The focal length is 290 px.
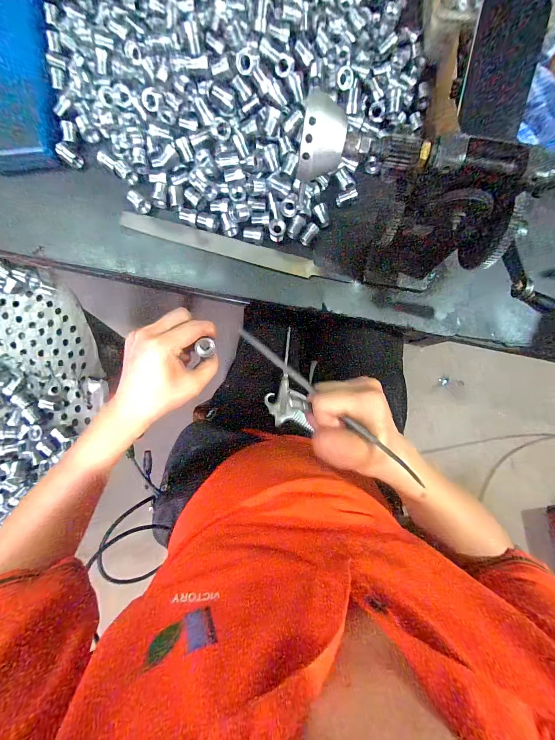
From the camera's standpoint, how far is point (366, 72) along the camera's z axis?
0.35 meters

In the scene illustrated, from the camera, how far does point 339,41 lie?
34.5cm

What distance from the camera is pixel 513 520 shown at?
1100 millimetres

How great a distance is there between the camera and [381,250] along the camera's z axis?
0.37 m

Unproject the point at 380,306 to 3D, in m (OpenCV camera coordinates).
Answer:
(0.136, -0.084, 0.382)

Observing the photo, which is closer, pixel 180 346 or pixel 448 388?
pixel 180 346

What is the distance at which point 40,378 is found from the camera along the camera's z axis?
16.57 inches

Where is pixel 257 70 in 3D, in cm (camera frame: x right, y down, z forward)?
(-2.2, -32.7, 31.7)

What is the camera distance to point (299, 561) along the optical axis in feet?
0.76

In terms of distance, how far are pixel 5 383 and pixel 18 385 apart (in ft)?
0.05

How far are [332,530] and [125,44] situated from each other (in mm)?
589

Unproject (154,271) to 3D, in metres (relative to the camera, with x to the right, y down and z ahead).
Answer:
(-0.162, -0.129, 0.380)

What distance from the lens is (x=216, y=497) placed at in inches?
13.94

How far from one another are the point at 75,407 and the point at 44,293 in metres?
0.17

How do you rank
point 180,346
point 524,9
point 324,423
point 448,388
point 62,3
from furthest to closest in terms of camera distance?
point 448,388 → point 62,3 → point 524,9 → point 180,346 → point 324,423

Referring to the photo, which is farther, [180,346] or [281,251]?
[281,251]

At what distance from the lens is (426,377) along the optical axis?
996 millimetres

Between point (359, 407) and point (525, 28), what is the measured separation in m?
0.48

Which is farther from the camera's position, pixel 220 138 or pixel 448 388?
pixel 448 388

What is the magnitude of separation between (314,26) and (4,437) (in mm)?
647

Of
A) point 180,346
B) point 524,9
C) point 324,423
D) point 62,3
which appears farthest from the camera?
point 62,3

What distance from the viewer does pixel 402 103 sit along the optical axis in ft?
1.20

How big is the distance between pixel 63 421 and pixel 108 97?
41.9 cm
